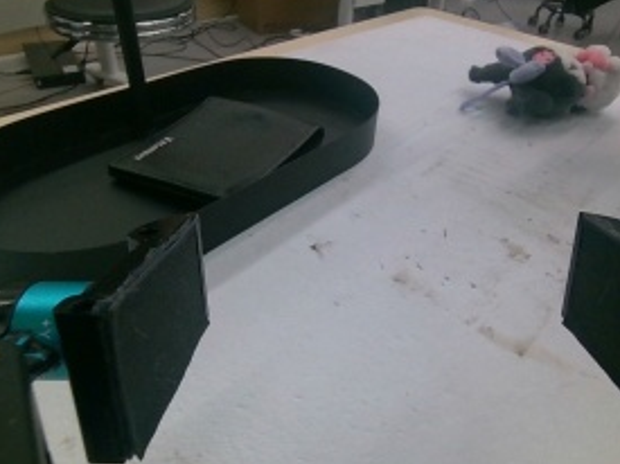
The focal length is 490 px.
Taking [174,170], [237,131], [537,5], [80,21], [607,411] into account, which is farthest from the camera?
[537,5]

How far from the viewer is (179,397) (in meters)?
0.203

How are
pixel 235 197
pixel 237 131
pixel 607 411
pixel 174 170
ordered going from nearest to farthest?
pixel 607 411, pixel 235 197, pixel 174 170, pixel 237 131

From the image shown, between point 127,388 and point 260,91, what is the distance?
1.297 ft

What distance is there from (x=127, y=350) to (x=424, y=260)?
0.731 ft

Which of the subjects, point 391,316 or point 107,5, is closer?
point 391,316

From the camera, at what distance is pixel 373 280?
261 mm

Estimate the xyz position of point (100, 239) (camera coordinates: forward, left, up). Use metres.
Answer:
(0.280, 0.116, -0.004)

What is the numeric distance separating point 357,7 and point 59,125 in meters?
2.174

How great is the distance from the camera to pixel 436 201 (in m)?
0.324

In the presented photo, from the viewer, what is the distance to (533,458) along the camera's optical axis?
0.601ft

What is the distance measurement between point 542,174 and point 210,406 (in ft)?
0.950

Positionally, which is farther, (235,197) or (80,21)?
(80,21)

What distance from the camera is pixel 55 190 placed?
31.6 cm

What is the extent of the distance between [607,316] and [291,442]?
13.5 cm

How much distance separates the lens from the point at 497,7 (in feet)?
8.883

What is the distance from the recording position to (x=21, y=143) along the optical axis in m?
0.321

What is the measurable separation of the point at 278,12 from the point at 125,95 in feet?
7.679

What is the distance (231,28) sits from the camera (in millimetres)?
2580

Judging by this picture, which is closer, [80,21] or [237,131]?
[237,131]

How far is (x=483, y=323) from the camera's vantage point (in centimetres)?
23.8

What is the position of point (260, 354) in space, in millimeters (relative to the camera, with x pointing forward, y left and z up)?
(222, 22, -55)

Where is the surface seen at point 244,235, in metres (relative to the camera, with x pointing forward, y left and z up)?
(0.288, 0.037, -0.002)
